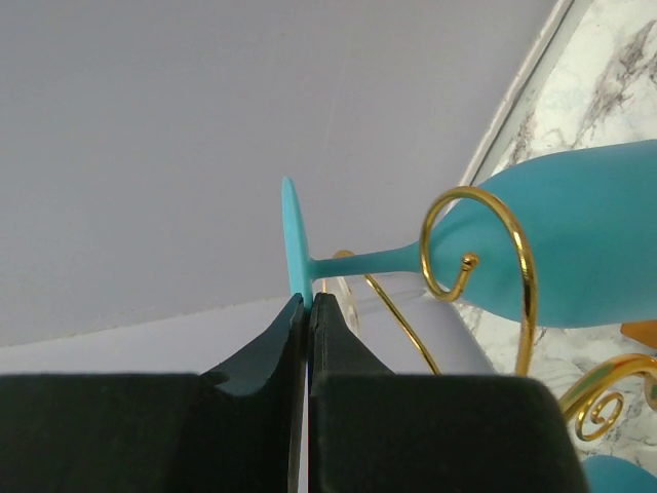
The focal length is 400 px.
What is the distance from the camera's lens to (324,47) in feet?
1.32

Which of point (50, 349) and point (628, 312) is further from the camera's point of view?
point (50, 349)

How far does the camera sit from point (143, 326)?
0.58 metres

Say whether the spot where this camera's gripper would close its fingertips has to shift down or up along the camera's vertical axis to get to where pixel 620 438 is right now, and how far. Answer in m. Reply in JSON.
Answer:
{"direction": "down", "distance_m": 0.183}

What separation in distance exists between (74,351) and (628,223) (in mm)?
619

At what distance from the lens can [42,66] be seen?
327 mm

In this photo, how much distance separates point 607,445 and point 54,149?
0.65 metres

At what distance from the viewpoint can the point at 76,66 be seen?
13.22 inches

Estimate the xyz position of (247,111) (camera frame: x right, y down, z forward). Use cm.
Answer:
(-8.9, -14.7, 42.2)

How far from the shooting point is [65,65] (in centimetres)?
33.2

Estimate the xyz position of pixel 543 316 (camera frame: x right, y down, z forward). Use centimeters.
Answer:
(7.6, 2.3, 14.3)

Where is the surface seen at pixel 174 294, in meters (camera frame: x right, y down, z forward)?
(-0.225, 0.060, 0.572)

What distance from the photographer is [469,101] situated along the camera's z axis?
1.691 ft

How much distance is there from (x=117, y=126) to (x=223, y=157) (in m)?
0.11

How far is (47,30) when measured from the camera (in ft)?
1.02

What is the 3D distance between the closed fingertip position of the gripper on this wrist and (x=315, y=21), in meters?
0.33

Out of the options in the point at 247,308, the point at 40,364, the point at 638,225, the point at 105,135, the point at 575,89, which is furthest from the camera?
the point at 247,308

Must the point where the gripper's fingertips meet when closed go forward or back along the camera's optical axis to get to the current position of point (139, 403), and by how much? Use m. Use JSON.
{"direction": "back", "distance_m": 0.118}

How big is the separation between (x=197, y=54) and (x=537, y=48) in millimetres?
391

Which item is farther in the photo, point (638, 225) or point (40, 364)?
point (40, 364)

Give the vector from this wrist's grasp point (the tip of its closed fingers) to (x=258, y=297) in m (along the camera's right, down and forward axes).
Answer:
(-0.112, 0.055, 0.500)

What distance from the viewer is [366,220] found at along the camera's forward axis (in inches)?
24.24

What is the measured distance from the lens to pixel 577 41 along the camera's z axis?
0.43 meters

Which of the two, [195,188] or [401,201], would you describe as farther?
[401,201]

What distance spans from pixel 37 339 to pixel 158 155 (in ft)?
1.06

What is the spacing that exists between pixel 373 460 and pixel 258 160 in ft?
1.53

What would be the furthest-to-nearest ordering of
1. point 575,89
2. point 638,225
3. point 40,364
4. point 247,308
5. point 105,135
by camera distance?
point 247,308
point 40,364
point 575,89
point 105,135
point 638,225
